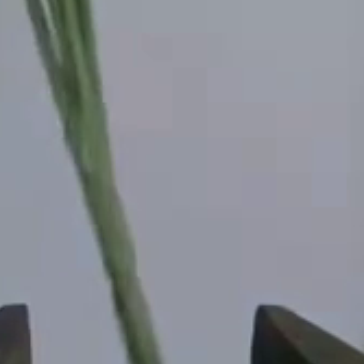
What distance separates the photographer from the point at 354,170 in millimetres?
500

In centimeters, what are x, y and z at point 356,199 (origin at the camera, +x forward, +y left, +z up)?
(49.5, -11.4, -1.2)

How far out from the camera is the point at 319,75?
49.9 centimetres

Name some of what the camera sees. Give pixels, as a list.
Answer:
- stem [101,216]

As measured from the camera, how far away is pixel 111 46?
411 millimetres

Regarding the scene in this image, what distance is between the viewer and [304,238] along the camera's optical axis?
0.46 m

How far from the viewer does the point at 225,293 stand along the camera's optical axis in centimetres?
41.9

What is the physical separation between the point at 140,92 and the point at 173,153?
4.0cm

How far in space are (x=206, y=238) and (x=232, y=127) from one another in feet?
0.24

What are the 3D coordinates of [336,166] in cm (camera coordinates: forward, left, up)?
(49.2, -10.1, 0.9)

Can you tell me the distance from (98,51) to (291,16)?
153 mm

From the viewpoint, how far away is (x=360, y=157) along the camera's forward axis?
1.658 ft

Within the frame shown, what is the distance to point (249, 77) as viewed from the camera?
464mm

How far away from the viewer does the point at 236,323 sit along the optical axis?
0.42 metres
